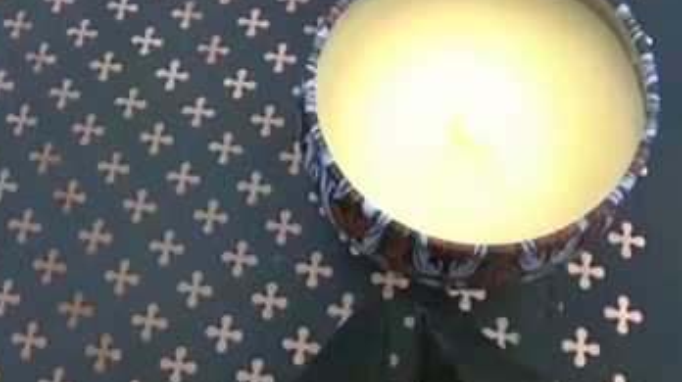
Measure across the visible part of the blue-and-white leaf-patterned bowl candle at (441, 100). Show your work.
True size ~ 5.6 cm
Opposite edges: (310, 57), (643, 167)
Size in pixels = sqrt((643 - 310)**2 + (167 - 57)**2) = 351 px
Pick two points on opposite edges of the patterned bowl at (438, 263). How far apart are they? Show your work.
True size ~ 5.7 cm
Opposite edges: (313, 42), (636, 181)
Size in pixels = sqrt((636 - 313)**2 + (181 - 42)**2) = 352 px
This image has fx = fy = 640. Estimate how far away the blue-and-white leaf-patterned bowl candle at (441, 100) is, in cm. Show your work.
Depth = focal length * true size / size in pixels = 640 * 5.6 / 351 = 10.2 cm
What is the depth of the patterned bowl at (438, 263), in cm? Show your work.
Depth = focal length * true size / size in pixels = 640 * 5.7 / 352 = 10.4 cm
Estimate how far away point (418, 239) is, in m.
0.098
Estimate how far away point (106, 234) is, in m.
0.138
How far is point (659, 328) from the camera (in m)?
0.129
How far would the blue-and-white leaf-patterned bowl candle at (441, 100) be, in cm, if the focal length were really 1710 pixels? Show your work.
Depth = focal length * true size / size in pixels = 1710 * 5.6 / 351 = 27.3 cm
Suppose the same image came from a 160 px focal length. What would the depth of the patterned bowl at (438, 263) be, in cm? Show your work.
Depth = focal length * true size / size in pixels = 160 * 5.7 / 352 = 2.6 cm
